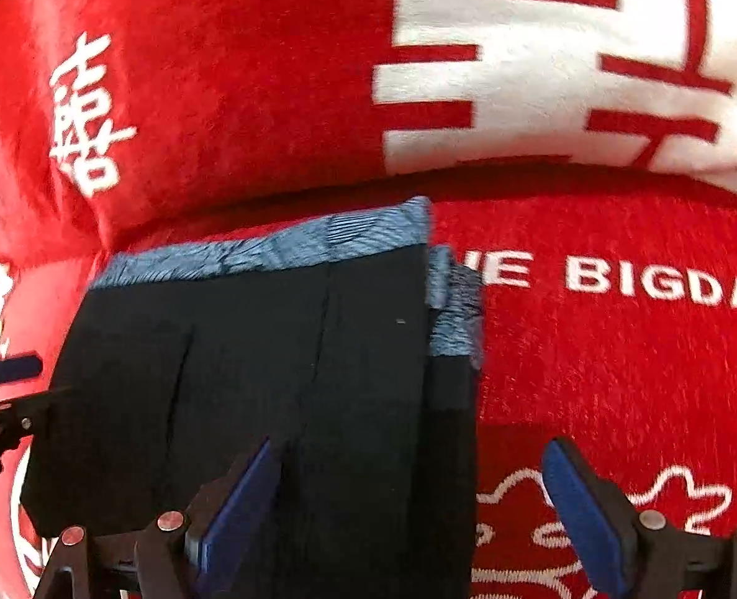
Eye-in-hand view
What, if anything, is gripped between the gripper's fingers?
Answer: Nothing appears to be gripped
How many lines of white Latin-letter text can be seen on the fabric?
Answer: There is one line of white Latin-letter text.
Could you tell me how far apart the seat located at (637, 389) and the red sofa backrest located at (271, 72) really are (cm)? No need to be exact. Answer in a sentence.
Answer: That's roughly 25 centimetres.
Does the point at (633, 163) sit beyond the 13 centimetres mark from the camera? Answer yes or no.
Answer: Yes.
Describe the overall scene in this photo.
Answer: A folded black cloth item with a patterned blue-grey band rests on a red surface decorated with white lettering and a cartoon outline. Behind it is more red fabric with white Chinese-style symbols. Dark gripper fingers with blue pads reach in from the bottom and left edges.
